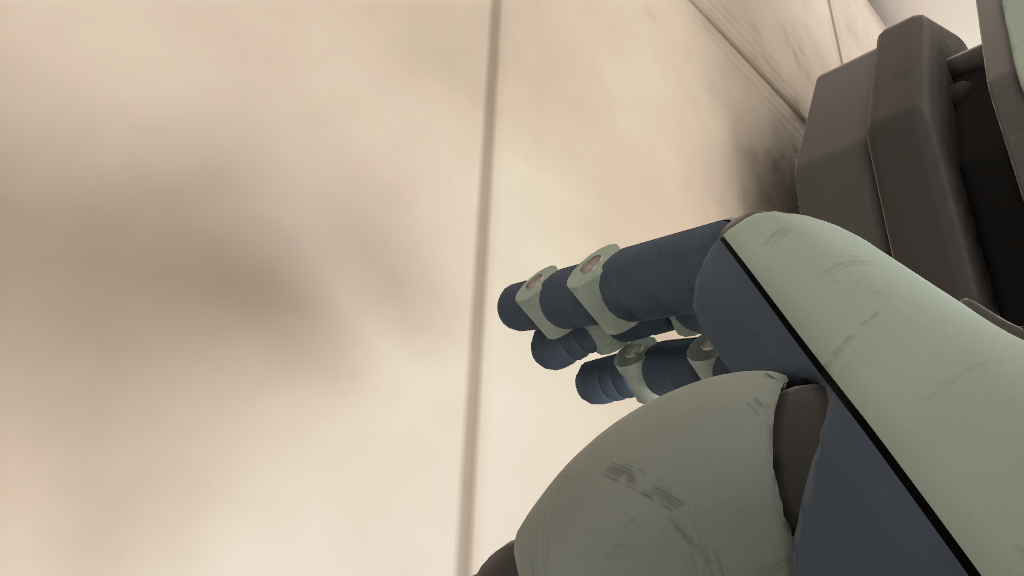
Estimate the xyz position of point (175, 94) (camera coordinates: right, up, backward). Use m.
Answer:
(-0.087, 0.050, -0.199)

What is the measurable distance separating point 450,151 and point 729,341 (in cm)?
18.8

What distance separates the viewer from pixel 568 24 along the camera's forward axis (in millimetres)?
363

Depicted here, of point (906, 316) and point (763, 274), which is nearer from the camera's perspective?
point (906, 316)

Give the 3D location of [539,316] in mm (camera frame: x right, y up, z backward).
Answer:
(6, -6, -169)

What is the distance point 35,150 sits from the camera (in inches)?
6.66

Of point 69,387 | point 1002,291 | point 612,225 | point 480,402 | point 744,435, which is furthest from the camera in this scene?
point 1002,291

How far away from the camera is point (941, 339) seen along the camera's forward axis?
0.073 meters

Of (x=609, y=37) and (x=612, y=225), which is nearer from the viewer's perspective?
(x=612, y=225)

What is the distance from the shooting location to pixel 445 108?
0.277 metres

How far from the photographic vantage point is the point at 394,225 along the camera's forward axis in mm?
242

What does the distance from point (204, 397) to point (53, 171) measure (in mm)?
60

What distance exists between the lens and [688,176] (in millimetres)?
409

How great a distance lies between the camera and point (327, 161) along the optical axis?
0.229m

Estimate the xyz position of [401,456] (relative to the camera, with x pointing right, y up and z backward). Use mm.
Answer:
(-31, -48, -217)

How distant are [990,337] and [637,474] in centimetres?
3.7

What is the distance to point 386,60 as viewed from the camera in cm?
26.2

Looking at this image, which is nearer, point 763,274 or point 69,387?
point 763,274

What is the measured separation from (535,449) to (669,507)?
0.184 metres

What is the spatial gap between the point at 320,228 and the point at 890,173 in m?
0.291

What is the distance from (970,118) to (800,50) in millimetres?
236

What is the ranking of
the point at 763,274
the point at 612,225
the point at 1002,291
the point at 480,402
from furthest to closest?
1. the point at 1002,291
2. the point at 612,225
3. the point at 480,402
4. the point at 763,274

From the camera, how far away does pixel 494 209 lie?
0.920 ft
